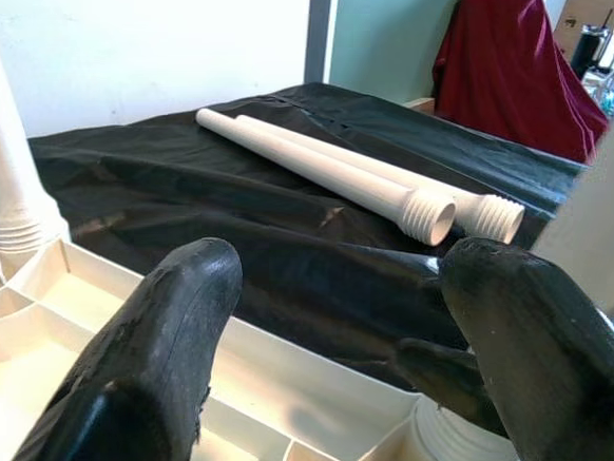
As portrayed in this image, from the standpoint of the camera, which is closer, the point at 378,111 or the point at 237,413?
the point at 237,413

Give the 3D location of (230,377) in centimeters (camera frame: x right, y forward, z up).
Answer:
(-4.7, 26.1, -9.0)

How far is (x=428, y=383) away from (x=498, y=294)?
0.11m

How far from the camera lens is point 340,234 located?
1.395 ft

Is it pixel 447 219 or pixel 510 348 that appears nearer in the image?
pixel 510 348

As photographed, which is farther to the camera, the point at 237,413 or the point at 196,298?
the point at 237,413

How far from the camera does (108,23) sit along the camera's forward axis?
0.59 metres

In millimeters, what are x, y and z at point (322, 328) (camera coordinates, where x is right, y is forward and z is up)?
(11, 317, -73)

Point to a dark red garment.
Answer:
(514,71)

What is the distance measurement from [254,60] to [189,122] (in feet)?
0.83

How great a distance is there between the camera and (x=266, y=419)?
0.791ft

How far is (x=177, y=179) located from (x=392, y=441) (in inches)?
14.29

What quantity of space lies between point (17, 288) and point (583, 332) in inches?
12.84

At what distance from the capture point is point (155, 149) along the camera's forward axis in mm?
579

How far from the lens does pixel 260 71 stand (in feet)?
2.77

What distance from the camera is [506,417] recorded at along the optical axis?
0.247ft

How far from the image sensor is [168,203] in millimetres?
465

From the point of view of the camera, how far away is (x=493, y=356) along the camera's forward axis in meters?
0.08
